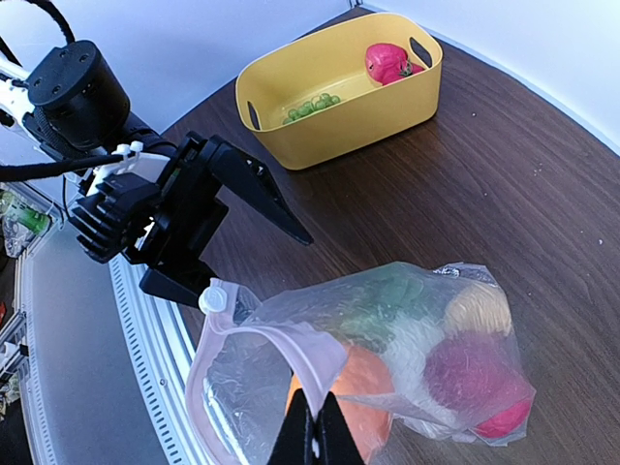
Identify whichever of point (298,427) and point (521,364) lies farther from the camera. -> Point (521,364).
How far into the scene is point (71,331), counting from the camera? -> About 533 mm.
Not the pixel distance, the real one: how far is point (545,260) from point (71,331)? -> About 841 mm.
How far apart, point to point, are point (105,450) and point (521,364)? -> About 645 mm.
